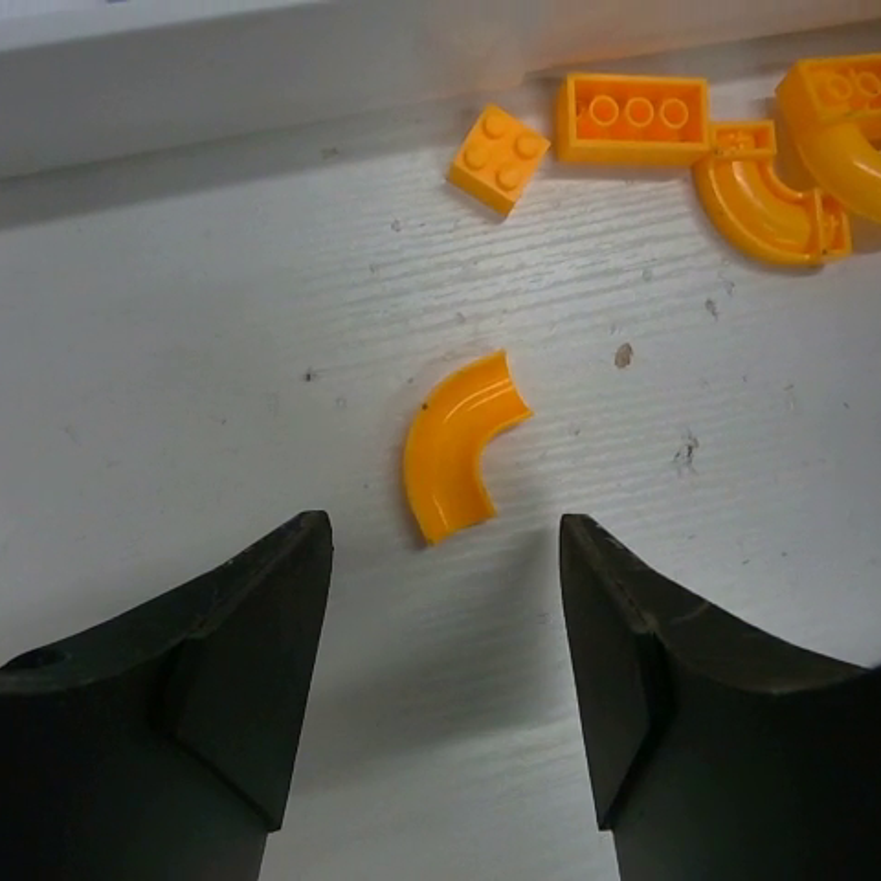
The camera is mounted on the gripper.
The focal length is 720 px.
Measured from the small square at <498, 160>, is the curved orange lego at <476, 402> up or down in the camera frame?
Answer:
down
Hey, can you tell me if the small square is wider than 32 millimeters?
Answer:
no
